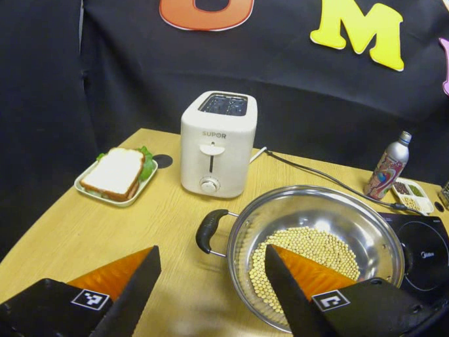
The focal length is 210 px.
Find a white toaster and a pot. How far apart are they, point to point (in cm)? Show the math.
White toaster: at (221, 115), depth ≈ 33.6 cm
Pot: at (300, 205), depth ≈ 32.3 cm
Gap across the image ≈ 21.4 cm
Depth gap = 33.6 - 32.3 = 1.3 cm
Total distance = sqrt(gap across the image^2 + depth gap^2) = sqrt(21.4^2 + 1.3^2) = 21.4 cm
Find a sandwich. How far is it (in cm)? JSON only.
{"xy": [113, 177], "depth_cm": 33.5}
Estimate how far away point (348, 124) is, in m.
0.586
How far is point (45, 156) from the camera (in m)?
0.477
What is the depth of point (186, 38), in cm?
49.1
